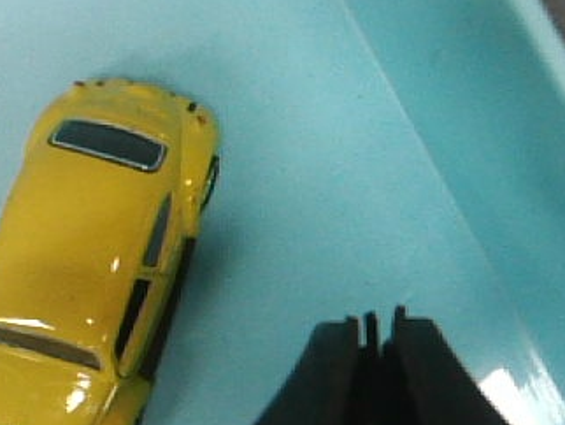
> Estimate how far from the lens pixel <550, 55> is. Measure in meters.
0.144 meters
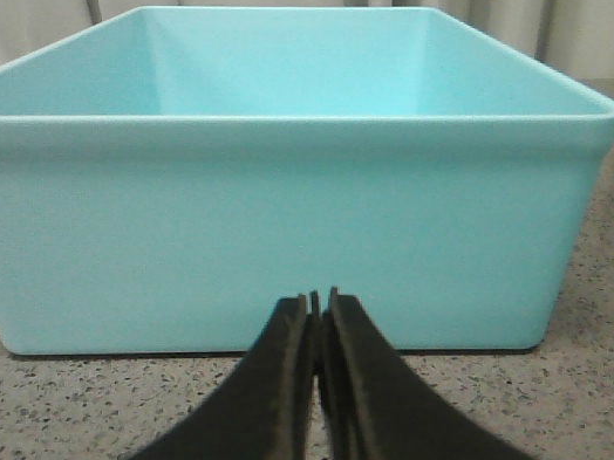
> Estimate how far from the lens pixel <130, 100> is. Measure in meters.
0.414 meters
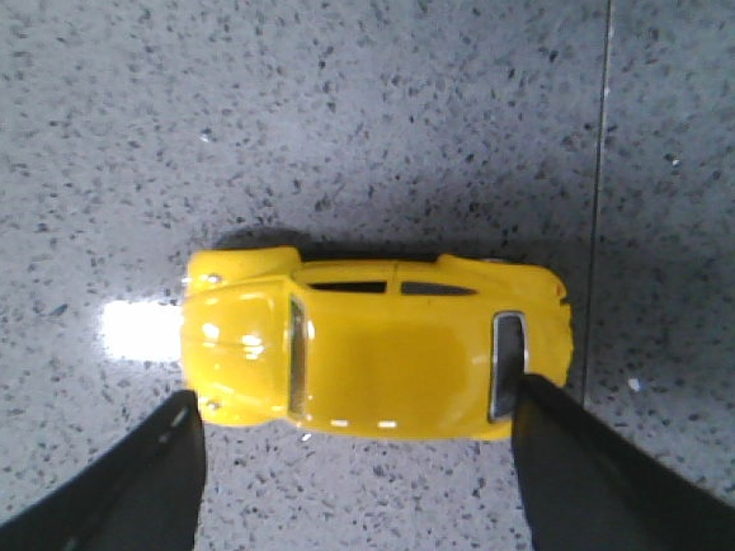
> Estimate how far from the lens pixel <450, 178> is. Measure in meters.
0.176 meters
